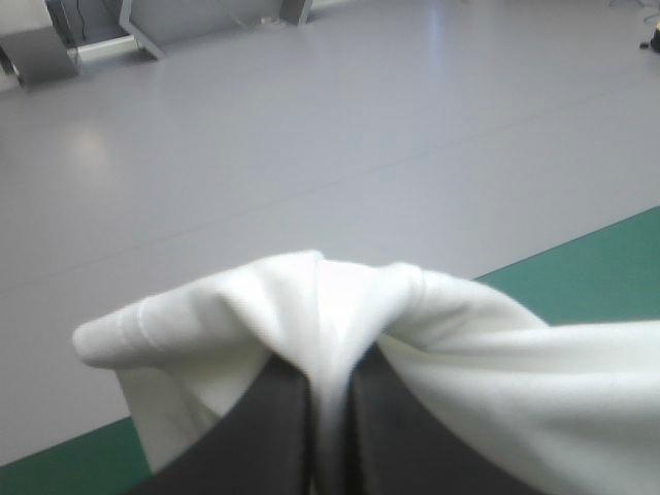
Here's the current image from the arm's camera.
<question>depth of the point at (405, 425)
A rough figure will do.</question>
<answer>8cm.</answer>
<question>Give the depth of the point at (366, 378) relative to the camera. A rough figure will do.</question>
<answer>It's 9cm away.</answer>
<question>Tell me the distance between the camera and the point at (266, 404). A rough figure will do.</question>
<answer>8cm from the camera.</answer>
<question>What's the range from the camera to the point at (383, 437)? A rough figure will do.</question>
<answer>7cm, roughly.</answer>
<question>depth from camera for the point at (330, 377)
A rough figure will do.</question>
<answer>About 9cm.</answer>
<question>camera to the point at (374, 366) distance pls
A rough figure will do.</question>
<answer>Around 9cm.</answer>
